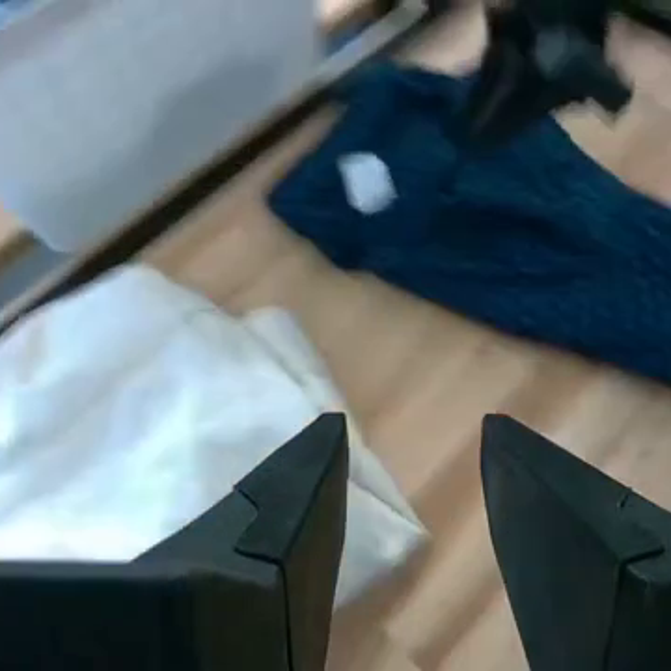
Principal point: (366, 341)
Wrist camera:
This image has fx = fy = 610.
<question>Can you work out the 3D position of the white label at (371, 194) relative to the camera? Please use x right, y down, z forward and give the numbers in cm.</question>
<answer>[0.5, -12.9, 53.3]</answer>
